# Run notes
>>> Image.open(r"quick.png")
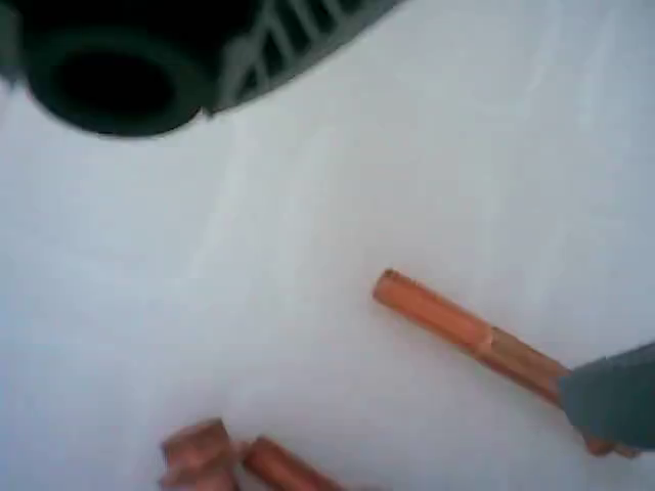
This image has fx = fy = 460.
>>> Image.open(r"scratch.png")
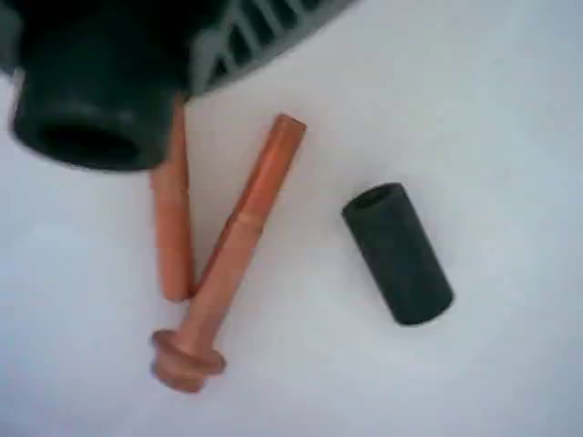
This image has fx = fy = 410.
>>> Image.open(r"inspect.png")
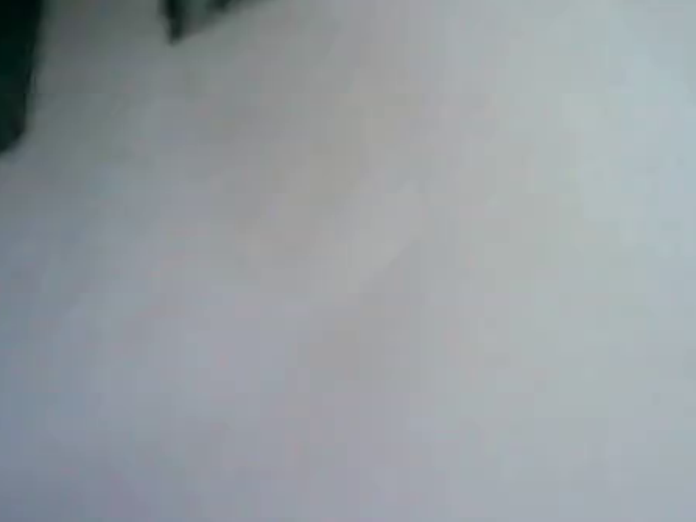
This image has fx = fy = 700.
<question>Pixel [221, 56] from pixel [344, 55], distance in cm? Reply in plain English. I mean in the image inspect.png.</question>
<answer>Roughly 2.0 cm in a straight line.</answer>
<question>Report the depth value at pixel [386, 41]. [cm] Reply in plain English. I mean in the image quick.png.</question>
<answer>It's roughly 22.9 cm from the lens.</answer>
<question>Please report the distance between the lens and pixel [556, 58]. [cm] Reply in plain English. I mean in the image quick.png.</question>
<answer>It's 22.2 cm away.</answer>
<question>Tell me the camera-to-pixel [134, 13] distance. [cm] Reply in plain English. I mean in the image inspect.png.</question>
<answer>Roughly 11.4 cm.</answer>
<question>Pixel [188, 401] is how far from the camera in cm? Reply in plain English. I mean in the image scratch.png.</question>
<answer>21.8 cm or so.</answer>
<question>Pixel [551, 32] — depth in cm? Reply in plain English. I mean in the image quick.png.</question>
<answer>Looks like 22.2 cm.</answer>
